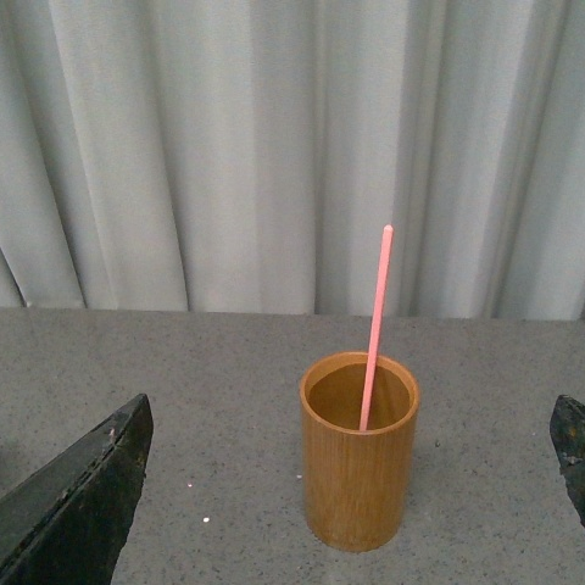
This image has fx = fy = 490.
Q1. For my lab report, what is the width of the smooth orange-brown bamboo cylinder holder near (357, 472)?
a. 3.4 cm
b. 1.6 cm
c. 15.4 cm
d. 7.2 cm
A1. d.

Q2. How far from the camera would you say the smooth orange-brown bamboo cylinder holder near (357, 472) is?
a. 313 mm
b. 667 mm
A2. a.

